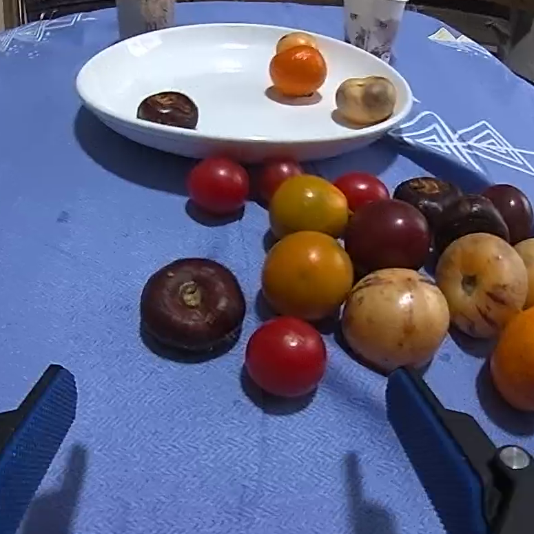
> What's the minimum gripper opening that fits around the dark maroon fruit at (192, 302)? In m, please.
0.04
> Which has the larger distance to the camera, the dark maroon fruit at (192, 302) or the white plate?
white plate
